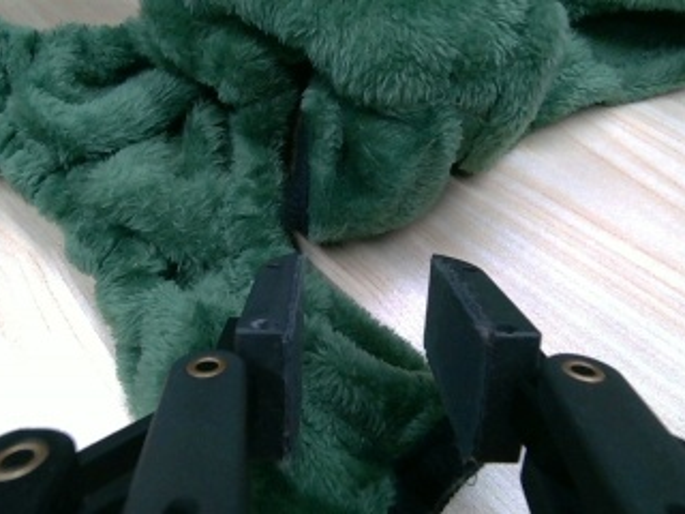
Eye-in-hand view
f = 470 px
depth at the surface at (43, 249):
5.9 inches
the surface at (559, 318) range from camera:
5.4 inches
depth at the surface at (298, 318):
3.1 inches
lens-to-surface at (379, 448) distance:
3.4 inches
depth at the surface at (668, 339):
5.2 inches
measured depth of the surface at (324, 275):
5.6 inches
